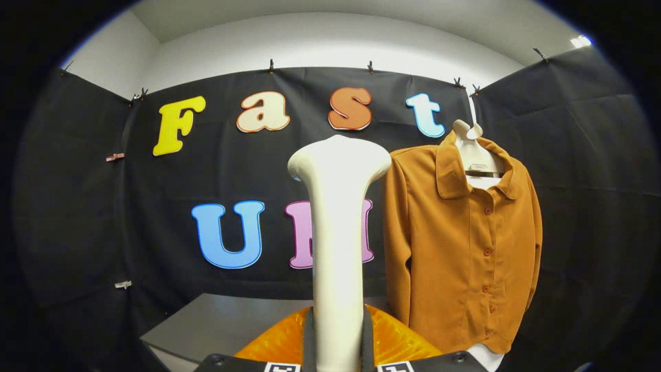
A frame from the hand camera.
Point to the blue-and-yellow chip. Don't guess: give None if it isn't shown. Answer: None
Find a rust-orange button-front shirt and give the pixel. Don't guess: give None if it isn't shown. Answer: (463, 252)
